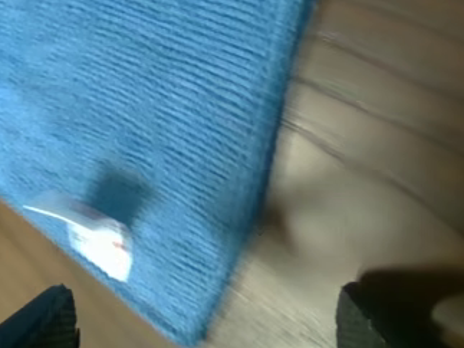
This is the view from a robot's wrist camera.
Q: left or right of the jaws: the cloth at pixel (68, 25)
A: left
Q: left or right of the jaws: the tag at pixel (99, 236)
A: left
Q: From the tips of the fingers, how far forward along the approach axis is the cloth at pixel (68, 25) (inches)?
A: about 2.4 inches
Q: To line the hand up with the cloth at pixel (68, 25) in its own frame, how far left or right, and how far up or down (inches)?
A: left by 1.5 inches, then up by 1.9 inches
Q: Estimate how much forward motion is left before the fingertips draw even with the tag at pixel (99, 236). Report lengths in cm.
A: about 3.8 centimeters
